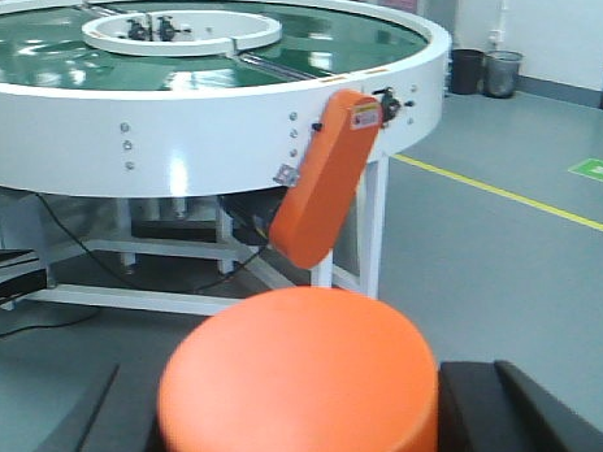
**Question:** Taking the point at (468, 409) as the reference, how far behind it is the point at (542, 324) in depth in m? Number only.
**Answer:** 1.98

